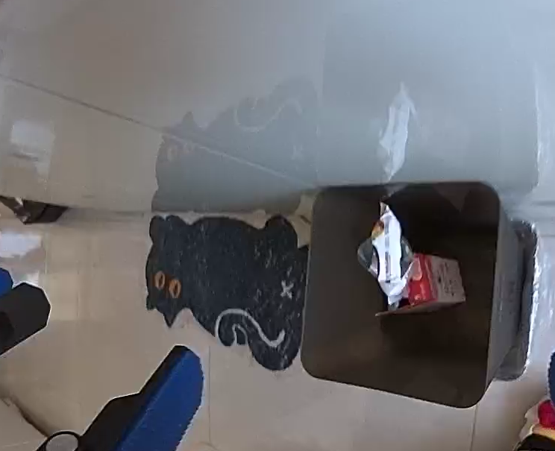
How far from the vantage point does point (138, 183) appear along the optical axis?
593 millimetres

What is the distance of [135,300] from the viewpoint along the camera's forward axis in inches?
46.43

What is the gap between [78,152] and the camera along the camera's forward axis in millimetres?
388

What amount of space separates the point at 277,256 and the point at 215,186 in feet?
1.236

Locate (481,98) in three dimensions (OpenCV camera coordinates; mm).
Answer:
(88, -57, 181)

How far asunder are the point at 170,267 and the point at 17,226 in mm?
1040

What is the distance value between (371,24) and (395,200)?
1.239 feet

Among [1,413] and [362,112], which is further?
[1,413]

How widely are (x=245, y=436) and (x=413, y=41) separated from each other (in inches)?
38.11

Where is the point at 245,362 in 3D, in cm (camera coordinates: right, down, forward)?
(-7.6, 29.0, 95.0)

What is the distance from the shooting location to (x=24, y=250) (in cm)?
165.0

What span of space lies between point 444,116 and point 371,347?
34.1 cm

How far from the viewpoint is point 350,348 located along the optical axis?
0.478 metres

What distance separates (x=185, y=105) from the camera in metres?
0.238

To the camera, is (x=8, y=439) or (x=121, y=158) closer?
(x=121, y=158)

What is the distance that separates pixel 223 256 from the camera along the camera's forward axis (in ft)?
3.292

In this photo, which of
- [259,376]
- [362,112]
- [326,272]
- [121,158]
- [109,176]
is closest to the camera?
[362,112]

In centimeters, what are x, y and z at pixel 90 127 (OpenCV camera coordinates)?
(-13.4, -6.7, 30.0)

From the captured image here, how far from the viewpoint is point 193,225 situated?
1.065m

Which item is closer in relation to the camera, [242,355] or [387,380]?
[387,380]

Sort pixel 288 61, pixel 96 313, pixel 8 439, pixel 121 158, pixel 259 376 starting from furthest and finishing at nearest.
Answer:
pixel 8 439, pixel 96 313, pixel 259 376, pixel 121 158, pixel 288 61

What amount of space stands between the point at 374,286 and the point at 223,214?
555 millimetres

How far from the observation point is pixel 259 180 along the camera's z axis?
478mm
